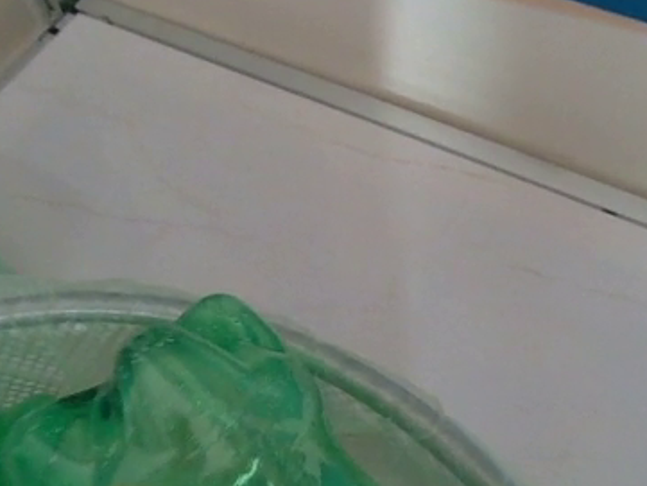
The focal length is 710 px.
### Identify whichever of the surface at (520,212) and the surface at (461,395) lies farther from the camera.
the surface at (520,212)

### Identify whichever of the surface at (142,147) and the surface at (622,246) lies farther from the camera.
the surface at (142,147)

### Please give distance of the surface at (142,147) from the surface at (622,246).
37.3 centimeters

